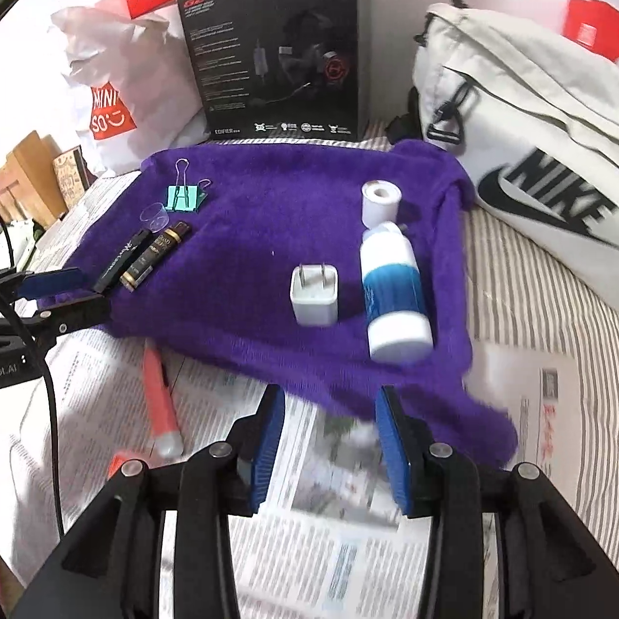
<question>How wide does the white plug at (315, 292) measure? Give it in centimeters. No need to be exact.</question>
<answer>3 centimeters</answer>
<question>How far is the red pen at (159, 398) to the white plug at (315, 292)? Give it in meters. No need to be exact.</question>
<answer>0.12 meters</answer>
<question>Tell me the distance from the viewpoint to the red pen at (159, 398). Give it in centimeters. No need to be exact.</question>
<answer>16 centimeters</answer>
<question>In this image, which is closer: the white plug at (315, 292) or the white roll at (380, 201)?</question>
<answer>the white plug</answer>
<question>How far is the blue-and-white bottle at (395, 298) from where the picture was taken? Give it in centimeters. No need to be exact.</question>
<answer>16 centimeters</answer>
